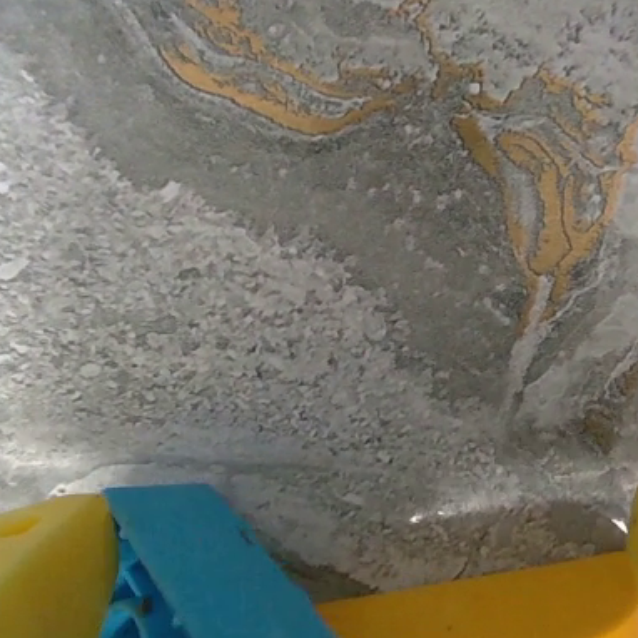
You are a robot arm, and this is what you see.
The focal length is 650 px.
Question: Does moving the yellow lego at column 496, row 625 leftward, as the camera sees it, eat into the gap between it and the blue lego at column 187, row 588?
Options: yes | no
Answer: yes

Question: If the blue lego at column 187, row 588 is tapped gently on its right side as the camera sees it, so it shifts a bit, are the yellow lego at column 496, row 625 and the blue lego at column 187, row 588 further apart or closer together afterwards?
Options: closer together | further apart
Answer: further apart

